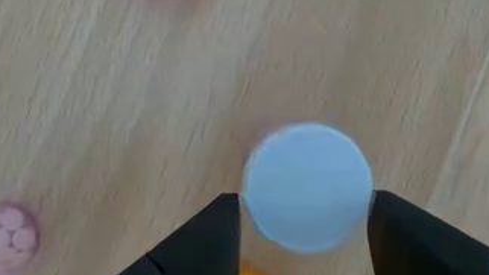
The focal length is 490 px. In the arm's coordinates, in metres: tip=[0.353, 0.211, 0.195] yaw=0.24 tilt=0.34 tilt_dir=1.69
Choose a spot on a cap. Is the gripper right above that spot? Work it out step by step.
Cap: at (309, 186)
Spot straight below the gripper: (304, 215)
Error right in the picture ≈ 0.001 m
Error up in the picture ≈ 0.008 m
Picture right, in the arm's axes = (cos(yaw), sin(yaw)) = (cos(0.24), sin(0.24)) = (0.971, 0.238)
Picture up, in the arm's axes = (-sin(yaw), cos(yaw)) = (-0.238, 0.971)
Move = error right × picture right + error up × picture up = 0.001 × (0.971, 0.238) + 0.008 × (-0.238, 0.971) = (-0.001, 0.008) m
New position = tip + move = (0.353, 0.211) + (-0.001, 0.008) = (0.352, 0.219) m
Distance to move = √((-0.001)² + 0.008²) = 0.008 m
Lined up (within 0.02 m)? 0.008 < 0.02, so yes
